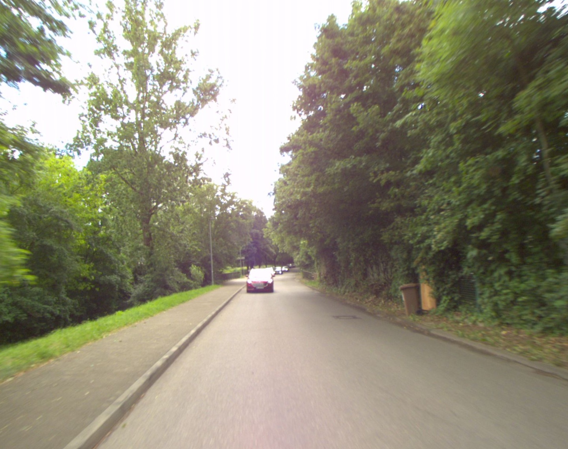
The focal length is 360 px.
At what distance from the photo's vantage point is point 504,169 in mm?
6977

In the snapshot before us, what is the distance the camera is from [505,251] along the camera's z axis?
23.1 ft

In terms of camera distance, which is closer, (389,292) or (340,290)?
(389,292)

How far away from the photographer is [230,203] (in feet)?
127

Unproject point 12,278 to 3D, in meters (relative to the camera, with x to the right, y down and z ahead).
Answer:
(-2.24, 0.43, 2.74)

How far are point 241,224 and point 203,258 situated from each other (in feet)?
19.3

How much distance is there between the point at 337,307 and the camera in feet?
49.2

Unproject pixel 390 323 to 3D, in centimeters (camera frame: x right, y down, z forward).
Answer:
(307, 291, 1050)

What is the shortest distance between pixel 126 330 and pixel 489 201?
889 cm

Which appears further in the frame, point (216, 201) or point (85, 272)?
point (216, 201)

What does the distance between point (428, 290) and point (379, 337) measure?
115 inches

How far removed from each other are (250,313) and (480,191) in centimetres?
911

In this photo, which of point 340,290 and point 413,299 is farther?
point 340,290

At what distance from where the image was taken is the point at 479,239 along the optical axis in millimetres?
7632

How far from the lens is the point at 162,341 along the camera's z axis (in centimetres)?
780

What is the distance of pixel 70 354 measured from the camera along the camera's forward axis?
6439 millimetres

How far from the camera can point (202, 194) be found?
36438 millimetres

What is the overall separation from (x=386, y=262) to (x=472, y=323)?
5.75 metres

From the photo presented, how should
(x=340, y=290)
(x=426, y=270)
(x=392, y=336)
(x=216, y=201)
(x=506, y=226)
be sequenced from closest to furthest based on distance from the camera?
(x=506, y=226)
(x=392, y=336)
(x=426, y=270)
(x=340, y=290)
(x=216, y=201)

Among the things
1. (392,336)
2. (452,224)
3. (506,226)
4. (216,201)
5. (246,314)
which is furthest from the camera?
(216,201)

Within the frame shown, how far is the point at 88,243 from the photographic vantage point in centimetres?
3155

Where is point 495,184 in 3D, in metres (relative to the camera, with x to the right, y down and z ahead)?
(3.82, -0.68, 7.11)

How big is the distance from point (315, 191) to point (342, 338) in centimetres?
589
